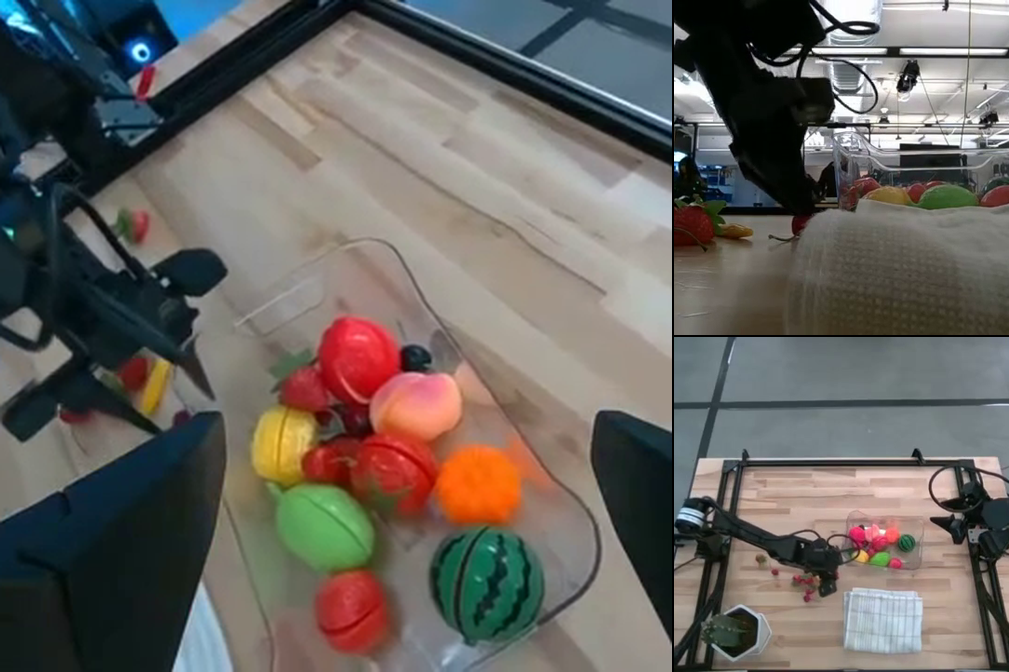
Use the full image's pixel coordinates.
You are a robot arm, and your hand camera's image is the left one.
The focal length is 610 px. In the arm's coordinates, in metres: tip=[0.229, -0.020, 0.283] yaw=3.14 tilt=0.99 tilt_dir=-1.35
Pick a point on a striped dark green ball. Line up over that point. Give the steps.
Striped dark green ball: at (486, 581)
Going straight down, the gripper lands at: (555, 646)
Offset right in the picture ≈ -0.026 m
Offset up in the picture ≈ 0.025 m
Picture right, in the arm's axes = (cos(yaw), sin(yaw)) = (cos(3.14), sin(3.14)) = (-1.000, 0.002)
Picture up, in the arm's axes = (-sin(yaw), cos(yaw)) = (-0.002, -1.000)
Move = offset right * picture right + offset up * picture up = -0.026 * (-1.000, 0.002) + 0.025 * (-0.002, -1.000) = (0.026, -0.025) m
Target = tip + move = (0.229, -0.020) + (0.026, -0.025) = (0.255, -0.045) m
Length of the move = sqrt(0.026^2 + (-0.025)^2) = 0.036 m
Lined up to begin with (within 0.02 m)? 0.036 >= 0.02, so no
